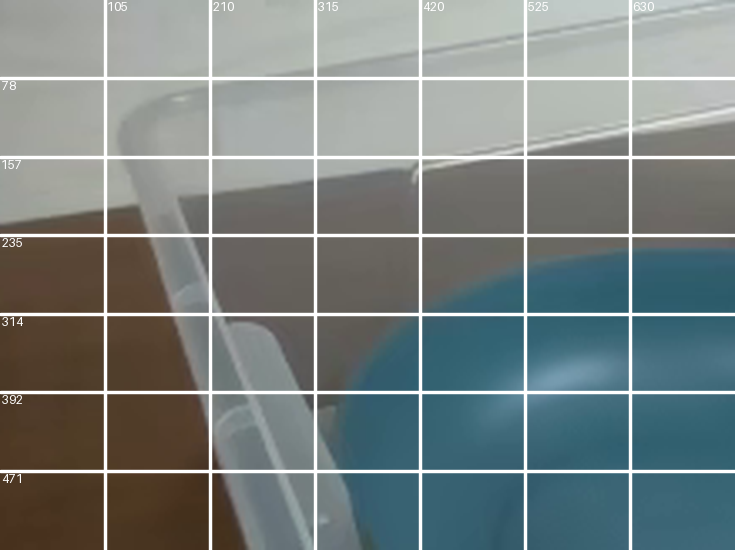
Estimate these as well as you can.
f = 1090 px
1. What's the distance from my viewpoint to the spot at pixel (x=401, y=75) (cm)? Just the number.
37.2
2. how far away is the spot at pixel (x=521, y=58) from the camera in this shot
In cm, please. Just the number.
38.2
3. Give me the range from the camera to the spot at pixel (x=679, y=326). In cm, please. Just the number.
36.6
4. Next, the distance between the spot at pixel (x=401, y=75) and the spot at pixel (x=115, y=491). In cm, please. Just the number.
17.9
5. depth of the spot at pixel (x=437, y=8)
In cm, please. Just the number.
60.3
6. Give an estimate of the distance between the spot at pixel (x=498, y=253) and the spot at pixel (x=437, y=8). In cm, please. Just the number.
23.6
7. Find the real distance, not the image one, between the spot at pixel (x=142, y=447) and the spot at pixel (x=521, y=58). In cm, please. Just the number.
20.0
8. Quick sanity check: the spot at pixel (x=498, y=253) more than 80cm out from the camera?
no
